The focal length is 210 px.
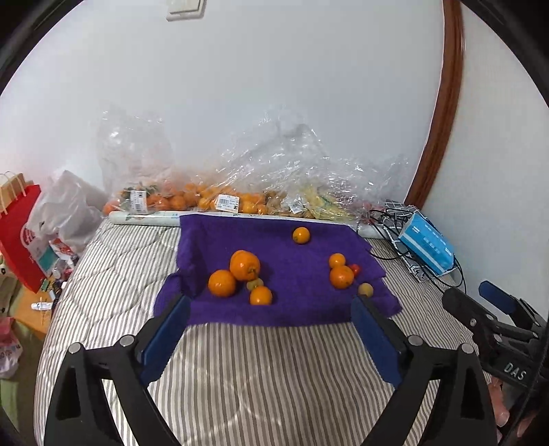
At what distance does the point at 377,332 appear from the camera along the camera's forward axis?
7.8 cm

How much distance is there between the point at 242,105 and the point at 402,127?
0.485 m

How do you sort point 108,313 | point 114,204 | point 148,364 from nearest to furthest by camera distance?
point 148,364 < point 108,313 < point 114,204

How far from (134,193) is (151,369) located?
39.8 cm

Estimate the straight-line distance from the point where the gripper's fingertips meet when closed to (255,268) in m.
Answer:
0.174

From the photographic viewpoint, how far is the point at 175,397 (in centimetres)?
17.8

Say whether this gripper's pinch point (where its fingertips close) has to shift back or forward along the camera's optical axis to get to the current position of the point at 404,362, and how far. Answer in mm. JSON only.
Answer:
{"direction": "back", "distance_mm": 72}

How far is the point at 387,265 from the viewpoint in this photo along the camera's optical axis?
0.425 metres

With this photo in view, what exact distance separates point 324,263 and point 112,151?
17.73 inches

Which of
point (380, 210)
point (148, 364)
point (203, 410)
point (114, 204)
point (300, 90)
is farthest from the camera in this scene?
point (380, 210)

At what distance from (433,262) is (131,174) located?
0.702 metres

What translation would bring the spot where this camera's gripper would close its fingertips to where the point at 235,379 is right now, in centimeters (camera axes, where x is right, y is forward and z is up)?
(-4.3, 8.4, -14.0)

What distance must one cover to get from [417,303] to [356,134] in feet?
1.506

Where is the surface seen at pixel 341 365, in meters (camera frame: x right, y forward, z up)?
(0.098, 0.243, -0.178)

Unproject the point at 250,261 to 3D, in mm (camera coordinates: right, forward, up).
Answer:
(-29, 302, -34)

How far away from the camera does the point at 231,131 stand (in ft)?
1.494

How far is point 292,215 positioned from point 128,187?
36.5 centimetres

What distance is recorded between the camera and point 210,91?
387 millimetres

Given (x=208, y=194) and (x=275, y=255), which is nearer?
(x=275, y=255)

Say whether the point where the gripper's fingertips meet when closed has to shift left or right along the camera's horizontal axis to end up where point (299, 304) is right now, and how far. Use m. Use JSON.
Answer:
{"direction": "right", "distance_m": 0.038}

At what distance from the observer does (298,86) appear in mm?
410

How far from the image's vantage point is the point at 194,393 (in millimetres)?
189

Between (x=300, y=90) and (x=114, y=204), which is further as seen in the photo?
(x=300, y=90)

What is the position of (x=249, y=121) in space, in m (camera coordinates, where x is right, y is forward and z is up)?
(-0.051, 0.450, 0.280)

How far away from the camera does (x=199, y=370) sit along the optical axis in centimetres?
21.5

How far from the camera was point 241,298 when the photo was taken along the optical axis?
307 mm

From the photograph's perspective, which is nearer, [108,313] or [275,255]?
[108,313]
